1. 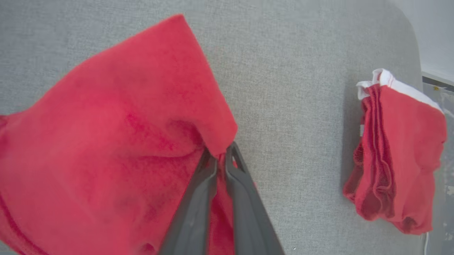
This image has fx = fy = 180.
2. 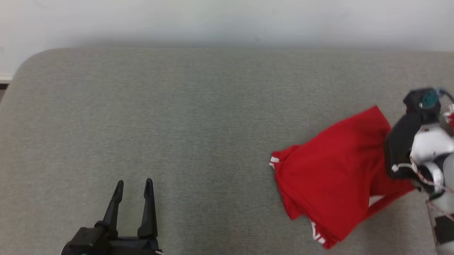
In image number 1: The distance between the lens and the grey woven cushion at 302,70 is 0.220 m.
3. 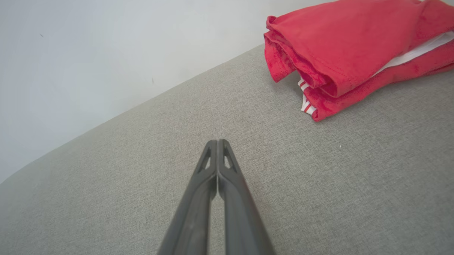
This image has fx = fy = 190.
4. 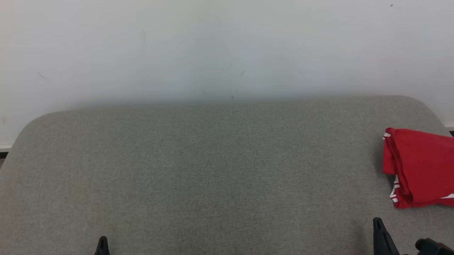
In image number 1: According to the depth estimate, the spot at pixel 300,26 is 0.233 m from the camera.
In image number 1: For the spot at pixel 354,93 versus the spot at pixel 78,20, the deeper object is the spot at pixel 354,93.
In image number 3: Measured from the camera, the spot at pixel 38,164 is 0.401 m away.
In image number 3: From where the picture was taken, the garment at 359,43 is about 0.188 m away.
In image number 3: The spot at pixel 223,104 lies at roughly 0.285 m from the camera.
